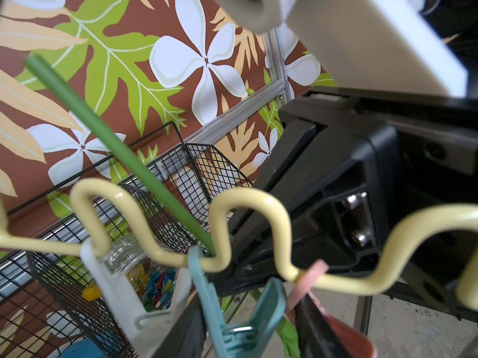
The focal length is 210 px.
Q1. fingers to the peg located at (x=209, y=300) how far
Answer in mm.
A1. 25

